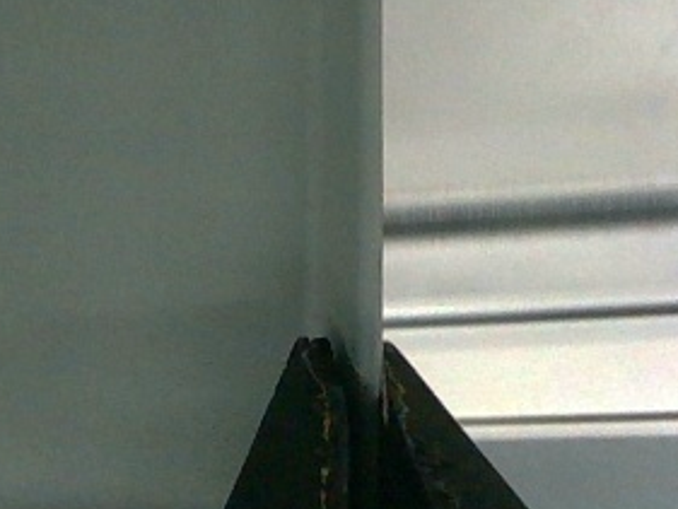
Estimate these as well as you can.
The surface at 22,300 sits 114 mm from the camera.
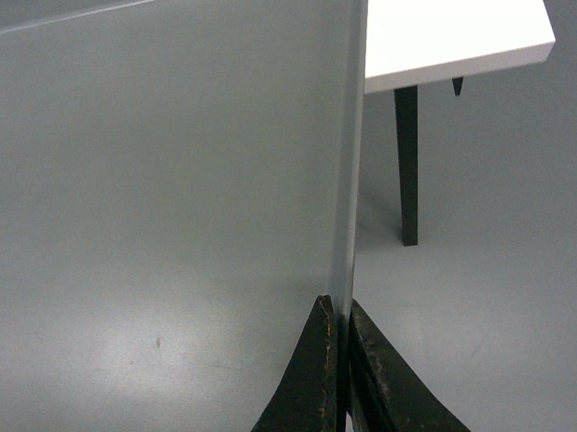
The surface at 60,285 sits 138 mm from the camera.
